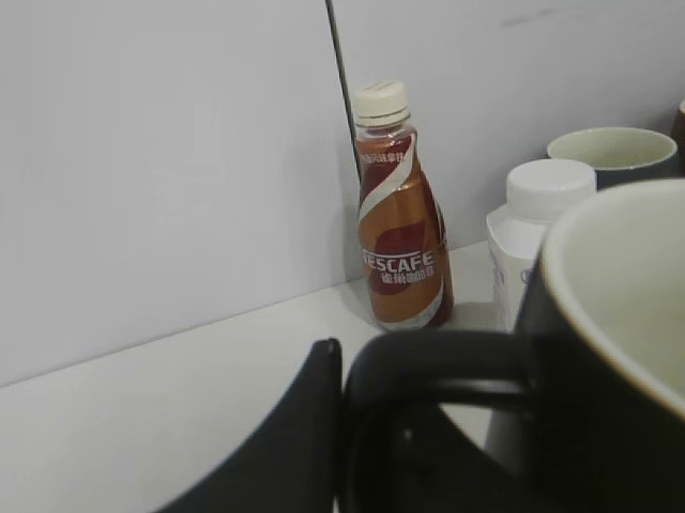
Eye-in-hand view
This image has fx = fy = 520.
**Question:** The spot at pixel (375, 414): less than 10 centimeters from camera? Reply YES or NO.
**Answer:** YES

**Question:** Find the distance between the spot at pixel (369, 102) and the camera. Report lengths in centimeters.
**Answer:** 29.5 centimeters from the camera.

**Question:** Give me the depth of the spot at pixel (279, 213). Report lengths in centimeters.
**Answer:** 38.2 centimeters, roughly.

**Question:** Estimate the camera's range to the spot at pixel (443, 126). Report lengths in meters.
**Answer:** 0.390 meters, roughly.

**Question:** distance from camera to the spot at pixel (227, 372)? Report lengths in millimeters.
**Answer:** Roughly 352 millimeters.

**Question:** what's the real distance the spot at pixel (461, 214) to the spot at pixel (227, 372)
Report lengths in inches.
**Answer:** I get 8.6 inches.

